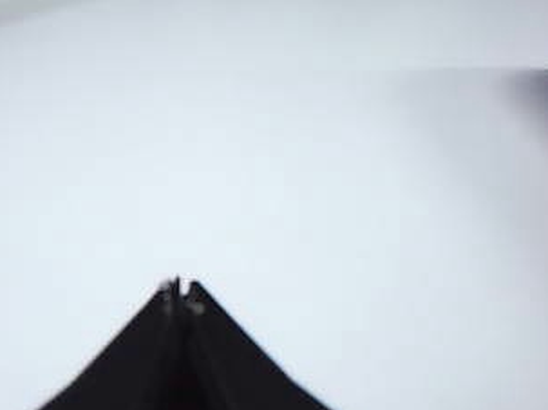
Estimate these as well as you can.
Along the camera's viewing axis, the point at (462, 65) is 444 mm out.
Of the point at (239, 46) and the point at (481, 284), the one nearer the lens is the point at (481, 284).
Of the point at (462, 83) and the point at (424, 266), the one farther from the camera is the point at (462, 83).
